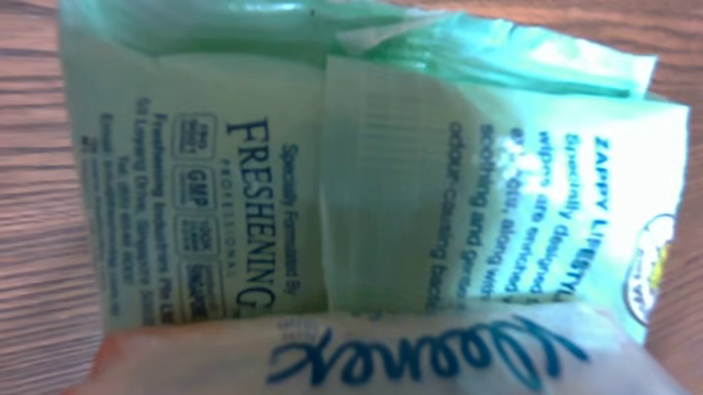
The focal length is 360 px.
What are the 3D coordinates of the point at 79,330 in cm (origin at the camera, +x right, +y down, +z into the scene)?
(-10.2, 4.9, 13.2)

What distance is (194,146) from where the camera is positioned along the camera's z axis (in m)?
0.11

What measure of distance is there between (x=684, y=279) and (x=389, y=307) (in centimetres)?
28.5

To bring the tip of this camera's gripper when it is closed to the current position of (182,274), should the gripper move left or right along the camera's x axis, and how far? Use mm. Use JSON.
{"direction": "left", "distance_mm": 52}

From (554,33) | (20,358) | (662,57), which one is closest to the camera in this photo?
(20,358)

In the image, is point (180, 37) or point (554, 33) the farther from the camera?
point (554, 33)

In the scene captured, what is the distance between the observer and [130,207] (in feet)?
0.36

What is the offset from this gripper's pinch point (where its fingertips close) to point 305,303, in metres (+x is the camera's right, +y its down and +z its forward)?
(-0.014, 0.000, 0.021)

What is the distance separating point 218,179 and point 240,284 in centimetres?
3.4

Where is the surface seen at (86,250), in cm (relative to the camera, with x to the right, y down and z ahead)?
(-9.5, 1.9, 12.6)

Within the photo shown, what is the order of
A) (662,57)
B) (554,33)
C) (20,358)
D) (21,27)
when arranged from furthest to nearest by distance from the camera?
(662,57), (554,33), (20,358), (21,27)

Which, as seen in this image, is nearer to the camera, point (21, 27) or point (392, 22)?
point (21, 27)

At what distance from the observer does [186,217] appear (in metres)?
0.11

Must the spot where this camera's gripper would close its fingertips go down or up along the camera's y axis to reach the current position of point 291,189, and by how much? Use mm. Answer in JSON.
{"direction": "up", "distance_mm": 37}

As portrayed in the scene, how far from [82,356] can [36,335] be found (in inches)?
0.67

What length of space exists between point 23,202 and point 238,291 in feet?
0.26

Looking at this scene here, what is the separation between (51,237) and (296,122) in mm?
95

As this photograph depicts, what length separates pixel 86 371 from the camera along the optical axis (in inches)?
5.33

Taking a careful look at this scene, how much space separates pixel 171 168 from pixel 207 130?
1.6 centimetres

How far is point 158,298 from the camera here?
0.11 meters

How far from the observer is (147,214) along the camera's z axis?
0.11m

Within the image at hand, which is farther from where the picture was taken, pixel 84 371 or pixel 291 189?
pixel 84 371

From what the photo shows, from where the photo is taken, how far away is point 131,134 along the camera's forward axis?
10.8 cm

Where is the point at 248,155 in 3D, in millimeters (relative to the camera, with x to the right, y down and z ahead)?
(-31, -13, 106)

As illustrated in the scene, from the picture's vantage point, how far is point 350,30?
0.14m

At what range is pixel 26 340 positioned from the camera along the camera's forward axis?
0.13m

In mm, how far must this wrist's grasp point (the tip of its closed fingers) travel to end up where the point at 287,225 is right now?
35
